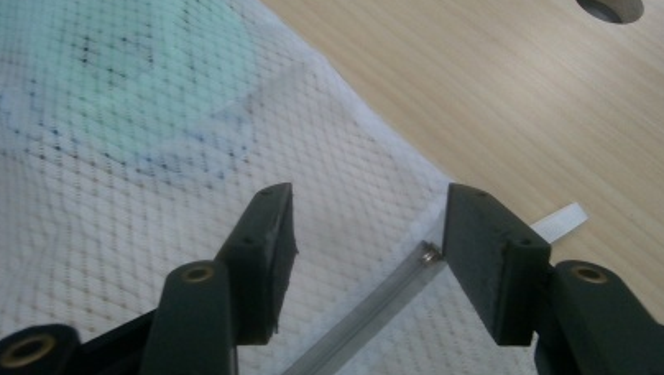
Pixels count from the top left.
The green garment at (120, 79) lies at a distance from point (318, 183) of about 110 mm.
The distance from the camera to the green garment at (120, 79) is 175 mm.
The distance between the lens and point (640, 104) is 196 mm.
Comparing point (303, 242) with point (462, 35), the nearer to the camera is point (303, 242).
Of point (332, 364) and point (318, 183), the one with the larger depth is point (318, 183).
